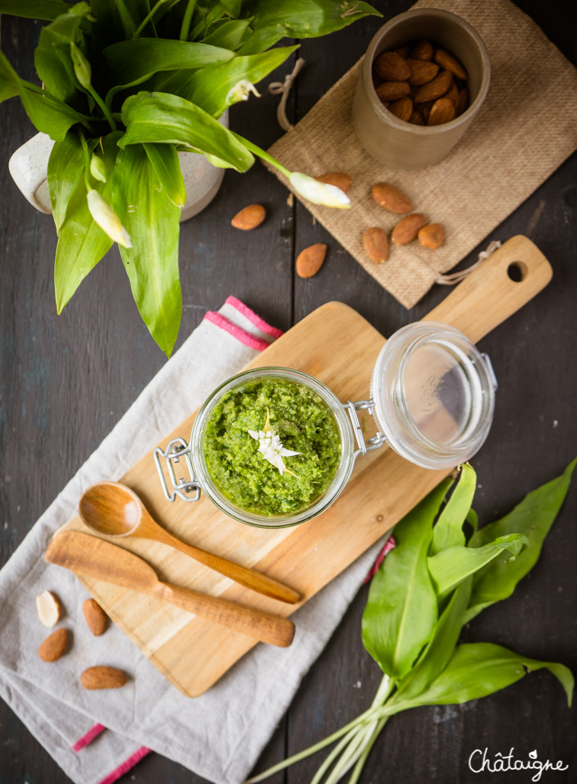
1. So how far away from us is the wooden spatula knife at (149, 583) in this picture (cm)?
The wooden spatula knife at (149, 583) sits about 39.3 cm away.
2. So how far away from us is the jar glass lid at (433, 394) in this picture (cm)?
The jar glass lid at (433, 394) sits about 41.2 cm away.
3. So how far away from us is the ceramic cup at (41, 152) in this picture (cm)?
The ceramic cup at (41, 152) sits about 35.3 cm away.
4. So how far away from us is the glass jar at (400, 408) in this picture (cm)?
The glass jar at (400, 408) sits about 38.4 cm away.
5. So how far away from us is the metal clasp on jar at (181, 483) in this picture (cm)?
The metal clasp on jar at (181, 483) sits about 39.4 cm away.
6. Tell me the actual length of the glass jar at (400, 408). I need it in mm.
Approximately 175 mm.
